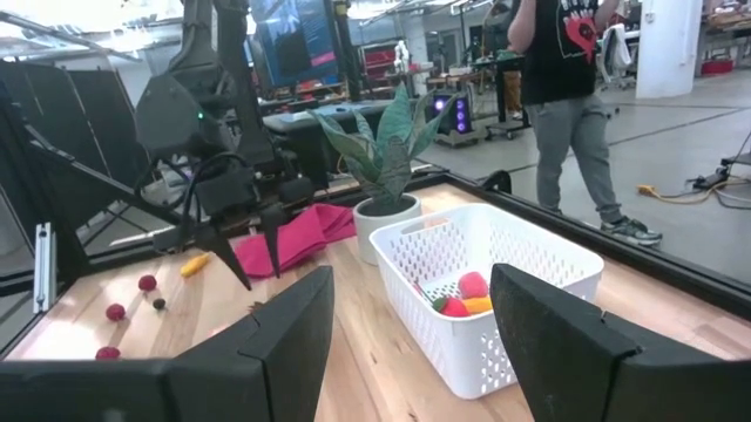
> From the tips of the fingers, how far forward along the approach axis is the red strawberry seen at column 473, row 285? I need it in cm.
26.2
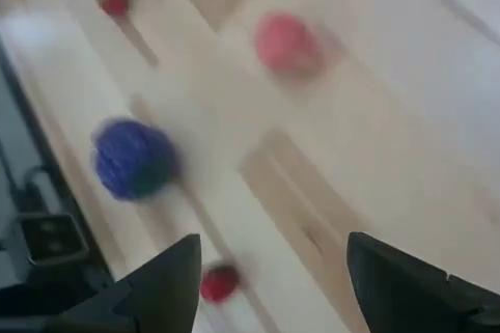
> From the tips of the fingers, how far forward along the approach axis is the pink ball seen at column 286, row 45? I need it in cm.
8.5
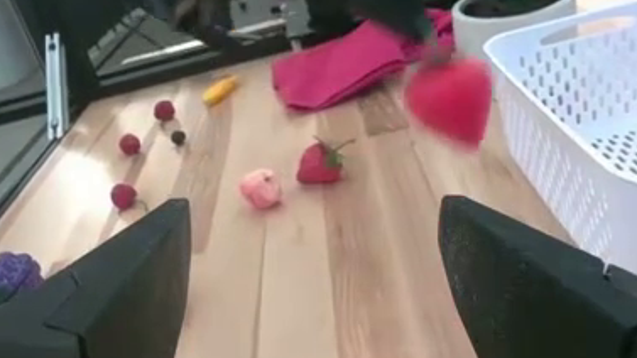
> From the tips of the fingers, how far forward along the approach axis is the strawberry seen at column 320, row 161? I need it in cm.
29.4
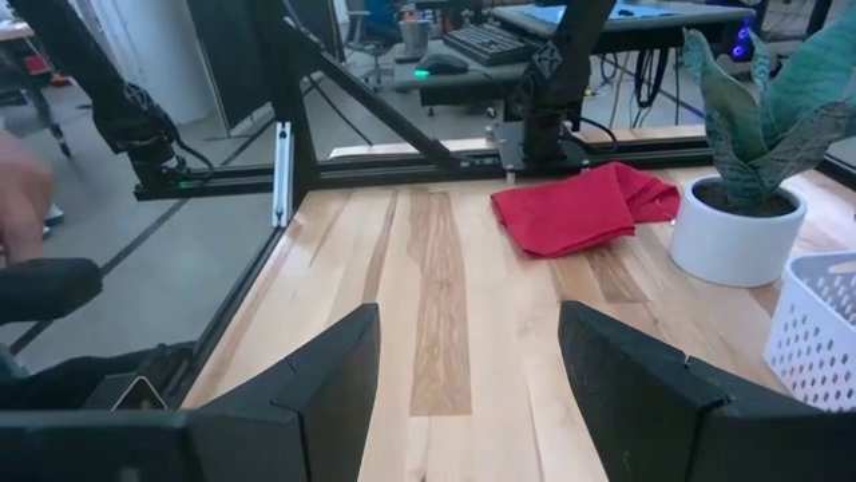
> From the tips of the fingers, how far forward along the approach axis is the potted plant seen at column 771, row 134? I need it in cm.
28.1
